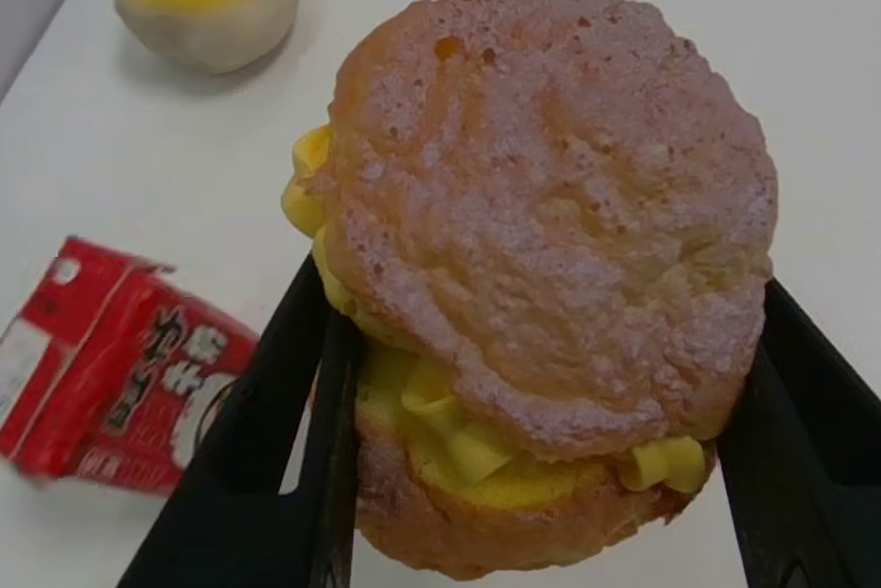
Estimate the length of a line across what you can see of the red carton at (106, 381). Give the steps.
Physical size ≈ 4.8 cm
Edges: (43, 479), (169, 285)
Size in the image = √((169 − 43)² + (479 − 285)²) = 231 px
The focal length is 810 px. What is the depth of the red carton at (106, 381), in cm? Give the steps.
Distance from the camera = focal length × physical size ÷ size in the image = 810 × 4.8 ÷ 231 = 16.8 cm
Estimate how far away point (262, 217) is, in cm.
27.9
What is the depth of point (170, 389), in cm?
19.8
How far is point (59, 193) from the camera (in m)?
0.298
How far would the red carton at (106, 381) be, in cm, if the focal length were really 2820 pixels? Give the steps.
Distance from the camera = focal length × physical size ÷ size in the image = 2820 × 4.8 ÷ 231 = 58.6 cm
